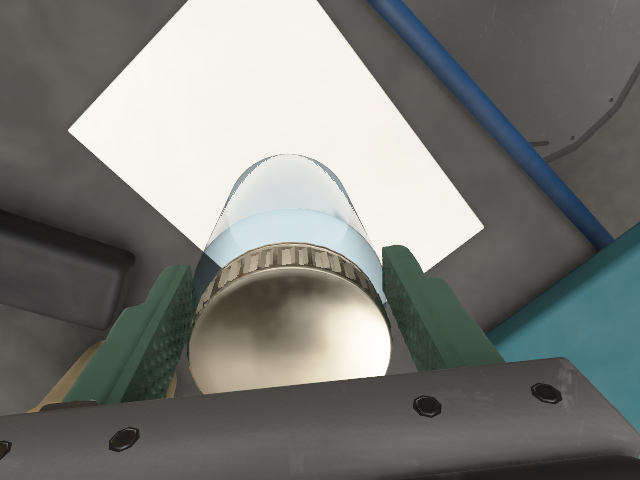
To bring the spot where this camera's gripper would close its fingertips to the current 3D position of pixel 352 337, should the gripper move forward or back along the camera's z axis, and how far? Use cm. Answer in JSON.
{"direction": "back", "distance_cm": 3.8}

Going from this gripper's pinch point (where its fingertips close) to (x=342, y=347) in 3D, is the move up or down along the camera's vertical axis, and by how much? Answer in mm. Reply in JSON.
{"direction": "down", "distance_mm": 19}

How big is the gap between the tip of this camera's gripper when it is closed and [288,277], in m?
0.048

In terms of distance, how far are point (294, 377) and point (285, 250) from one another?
0.041 metres

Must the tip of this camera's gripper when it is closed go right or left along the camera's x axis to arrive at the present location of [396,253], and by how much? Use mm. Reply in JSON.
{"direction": "right", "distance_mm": 41}

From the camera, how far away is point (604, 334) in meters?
0.348

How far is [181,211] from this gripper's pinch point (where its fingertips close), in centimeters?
16.8

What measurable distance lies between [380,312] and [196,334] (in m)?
0.056

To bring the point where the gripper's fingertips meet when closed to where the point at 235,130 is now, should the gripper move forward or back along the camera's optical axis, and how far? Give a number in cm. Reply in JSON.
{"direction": "forward", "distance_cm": 11.7}

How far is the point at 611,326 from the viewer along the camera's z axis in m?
0.345

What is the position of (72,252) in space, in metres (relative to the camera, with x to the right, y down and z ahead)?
(-0.170, 0.009, 0.276)

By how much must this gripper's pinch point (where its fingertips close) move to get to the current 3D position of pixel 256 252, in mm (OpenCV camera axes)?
(-7, -11, -37)

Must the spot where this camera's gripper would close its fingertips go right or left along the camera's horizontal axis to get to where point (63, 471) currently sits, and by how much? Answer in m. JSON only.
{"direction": "left", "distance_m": 0.027}

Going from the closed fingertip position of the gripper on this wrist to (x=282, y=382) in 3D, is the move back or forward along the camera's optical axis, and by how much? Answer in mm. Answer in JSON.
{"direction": "back", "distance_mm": 33}

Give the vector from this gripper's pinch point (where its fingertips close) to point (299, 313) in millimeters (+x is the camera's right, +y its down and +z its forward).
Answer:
(6, 7, -43)

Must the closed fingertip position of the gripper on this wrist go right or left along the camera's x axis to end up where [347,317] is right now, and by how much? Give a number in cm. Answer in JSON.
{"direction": "right", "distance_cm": 2.1}

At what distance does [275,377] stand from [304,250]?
42mm

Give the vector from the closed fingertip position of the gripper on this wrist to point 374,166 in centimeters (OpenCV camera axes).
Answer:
(5.3, -6.9, 13.5)

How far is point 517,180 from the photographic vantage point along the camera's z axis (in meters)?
0.315

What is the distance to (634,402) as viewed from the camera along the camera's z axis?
38.3cm
